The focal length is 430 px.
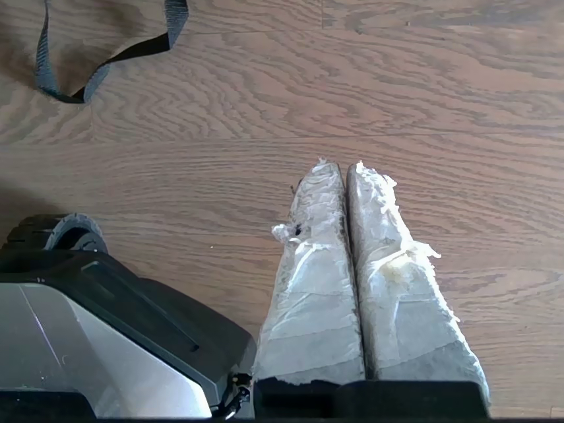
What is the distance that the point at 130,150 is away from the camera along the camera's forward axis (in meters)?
0.571

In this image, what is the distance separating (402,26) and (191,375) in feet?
1.479

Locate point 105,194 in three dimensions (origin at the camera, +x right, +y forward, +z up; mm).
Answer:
(-239, 588, 24)

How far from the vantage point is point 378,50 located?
0.511 meters

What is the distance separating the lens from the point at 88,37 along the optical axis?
1.782 feet

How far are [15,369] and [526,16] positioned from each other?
2.109ft

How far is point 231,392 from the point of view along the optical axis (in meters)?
0.404

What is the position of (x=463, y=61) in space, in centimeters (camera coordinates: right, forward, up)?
(22.3, 50.1, 18.5)

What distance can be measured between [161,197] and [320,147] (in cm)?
22.5

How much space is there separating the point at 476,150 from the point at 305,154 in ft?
0.721

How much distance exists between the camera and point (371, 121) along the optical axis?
531 millimetres

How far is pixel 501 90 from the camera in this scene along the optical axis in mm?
504

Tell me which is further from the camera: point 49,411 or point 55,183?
point 55,183

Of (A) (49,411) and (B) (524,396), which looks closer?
(A) (49,411)

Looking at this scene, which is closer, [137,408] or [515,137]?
[137,408]

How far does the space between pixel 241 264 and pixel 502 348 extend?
38.9 cm

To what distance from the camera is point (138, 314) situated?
0.377 m

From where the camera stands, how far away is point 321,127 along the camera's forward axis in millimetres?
539

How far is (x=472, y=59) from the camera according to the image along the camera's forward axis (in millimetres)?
500

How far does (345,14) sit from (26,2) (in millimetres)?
401

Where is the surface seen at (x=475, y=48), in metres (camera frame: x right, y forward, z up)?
(0.237, 0.497, 0.199)
